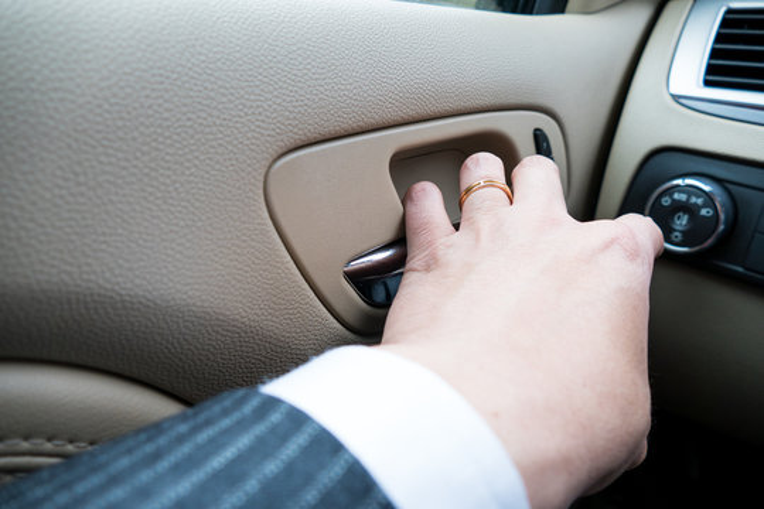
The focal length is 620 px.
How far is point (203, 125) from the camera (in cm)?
21.5
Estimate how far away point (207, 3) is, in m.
0.220
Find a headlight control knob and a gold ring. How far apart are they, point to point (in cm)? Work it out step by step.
Headlight control knob: at (691, 212), depth ≈ 32.0 cm
Gold ring: at (484, 185), depth ≈ 27.6 cm
Difference in the image plane ≈ 11.4 cm
Depth difference = 32.0 - 27.6 = 4.4 cm
Distance = sqrt(difference in the image plane^2 + depth difference^2) = sqrt(11.4^2 + 4.4^2) = 12.2 cm
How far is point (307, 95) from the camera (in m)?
0.237
